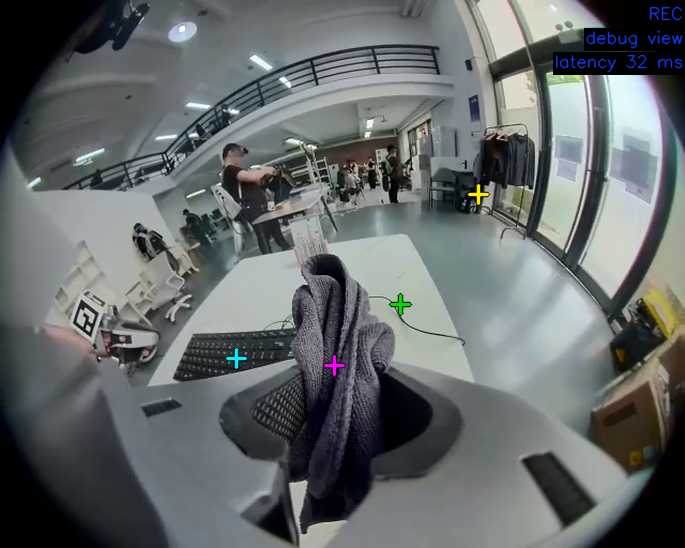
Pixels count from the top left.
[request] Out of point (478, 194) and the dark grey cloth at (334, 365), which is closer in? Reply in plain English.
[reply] That would be the dark grey cloth at (334, 365).
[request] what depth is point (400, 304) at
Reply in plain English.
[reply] It's 301 mm away.
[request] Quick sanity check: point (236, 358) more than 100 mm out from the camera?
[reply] yes
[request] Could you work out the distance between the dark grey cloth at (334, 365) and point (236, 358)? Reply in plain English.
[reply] That's roughly 271 mm.
